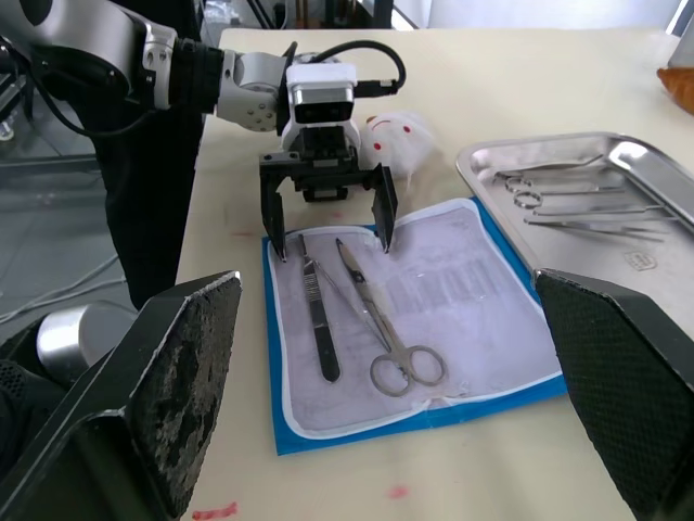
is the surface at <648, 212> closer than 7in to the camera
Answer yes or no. No.
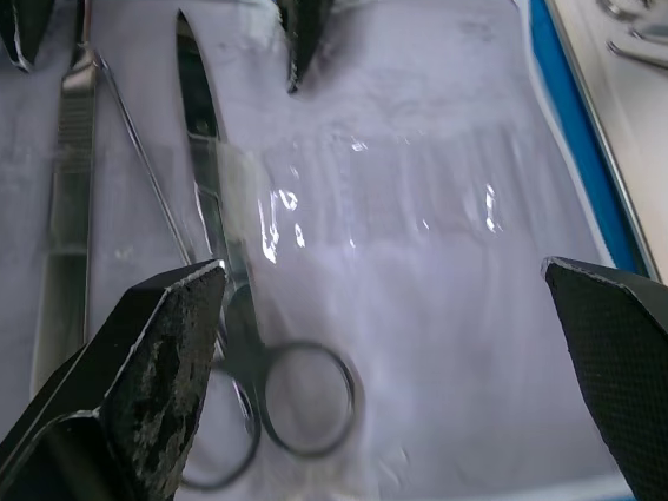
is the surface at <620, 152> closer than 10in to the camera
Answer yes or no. Yes.
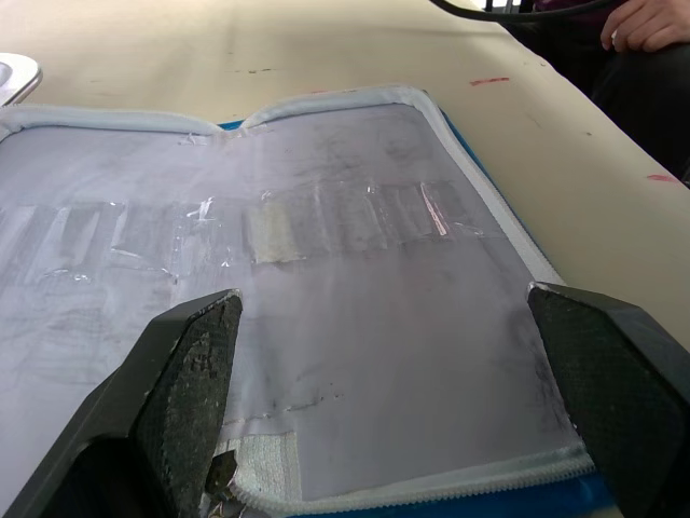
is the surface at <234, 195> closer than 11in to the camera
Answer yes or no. Yes.
